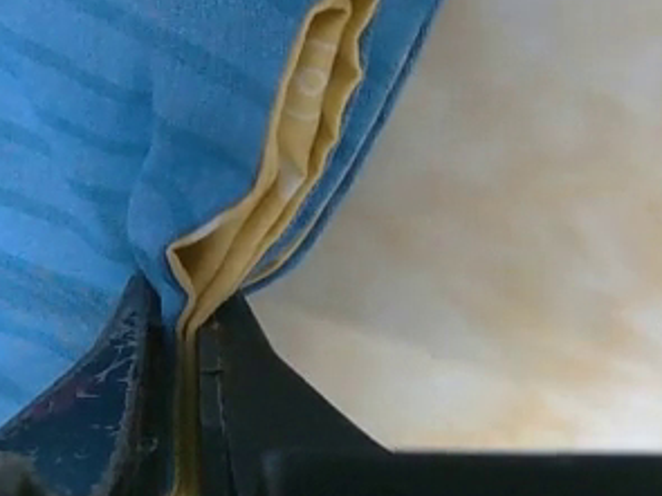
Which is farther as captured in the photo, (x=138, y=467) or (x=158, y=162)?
(x=158, y=162)

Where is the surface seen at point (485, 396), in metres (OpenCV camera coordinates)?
(0.024, 0.023, 0.143)

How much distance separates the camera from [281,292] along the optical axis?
0.145 metres

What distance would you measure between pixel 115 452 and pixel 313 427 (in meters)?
0.021

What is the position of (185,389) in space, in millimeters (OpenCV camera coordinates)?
(-17, 17, 105)

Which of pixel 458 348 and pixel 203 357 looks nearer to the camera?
pixel 203 357

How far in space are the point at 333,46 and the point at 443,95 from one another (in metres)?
0.022

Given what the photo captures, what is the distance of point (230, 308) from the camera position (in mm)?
134

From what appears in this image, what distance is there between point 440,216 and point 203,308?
0.039 m

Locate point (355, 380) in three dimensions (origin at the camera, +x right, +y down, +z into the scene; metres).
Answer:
(0.004, 0.022, 0.148)

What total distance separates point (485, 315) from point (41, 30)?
0.079 m

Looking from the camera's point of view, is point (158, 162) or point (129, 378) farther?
point (158, 162)

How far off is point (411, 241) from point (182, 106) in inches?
1.63

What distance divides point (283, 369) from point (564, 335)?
0.160 feet

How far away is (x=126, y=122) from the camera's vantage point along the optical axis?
0.407 ft

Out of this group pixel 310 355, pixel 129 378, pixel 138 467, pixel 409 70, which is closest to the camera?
pixel 138 467

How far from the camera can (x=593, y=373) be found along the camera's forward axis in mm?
137

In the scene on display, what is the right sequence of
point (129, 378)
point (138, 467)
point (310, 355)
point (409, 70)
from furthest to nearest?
point (310, 355) > point (409, 70) > point (129, 378) > point (138, 467)

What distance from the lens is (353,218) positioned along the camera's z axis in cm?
13.8

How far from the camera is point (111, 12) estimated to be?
12.0cm

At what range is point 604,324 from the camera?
0.134m

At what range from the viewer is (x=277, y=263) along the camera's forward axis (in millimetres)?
134

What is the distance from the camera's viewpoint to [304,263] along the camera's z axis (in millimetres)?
142
